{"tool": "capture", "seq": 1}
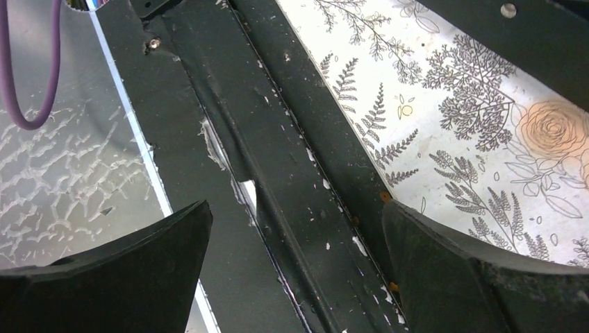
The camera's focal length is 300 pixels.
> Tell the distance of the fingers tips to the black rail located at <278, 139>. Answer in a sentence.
The gap from the gripper tips to the black rail located at <278, 139> is around 93 mm.
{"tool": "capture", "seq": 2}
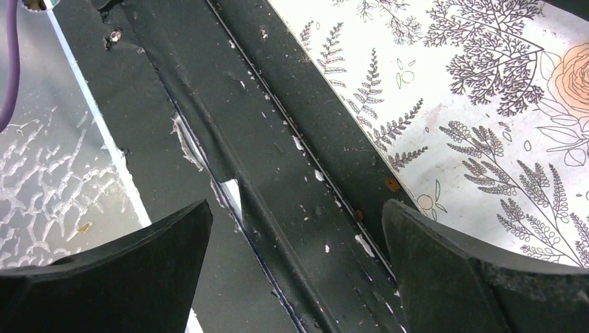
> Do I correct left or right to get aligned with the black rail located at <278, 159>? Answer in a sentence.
To reach the black rail located at <278, 159>, the hand has to go left.
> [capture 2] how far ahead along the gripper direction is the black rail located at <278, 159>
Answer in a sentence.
Depth-wise, along the approach, the black rail located at <278, 159> lies in front of the fingers by 46 mm.
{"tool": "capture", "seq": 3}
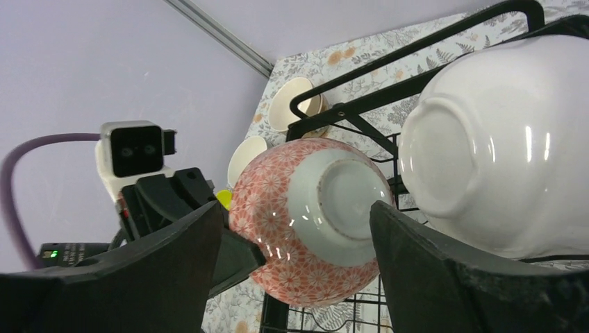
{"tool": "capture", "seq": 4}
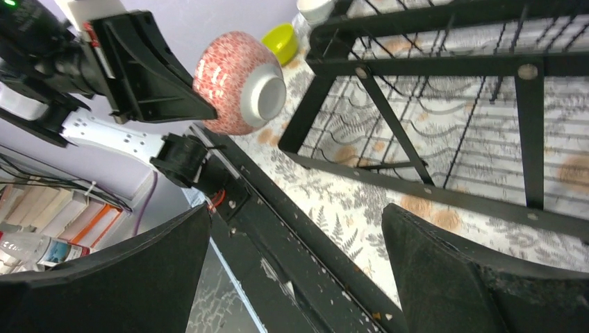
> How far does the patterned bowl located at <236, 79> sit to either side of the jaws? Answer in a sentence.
The left-right offset of the patterned bowl located at <236, 79> with respect to the end effector is 58 mm to the left.
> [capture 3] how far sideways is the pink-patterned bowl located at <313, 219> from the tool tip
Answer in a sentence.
For the fingers to line up with the pink-patterned bowl located at <313, 219>, the hand should shift 9 mm to the right.
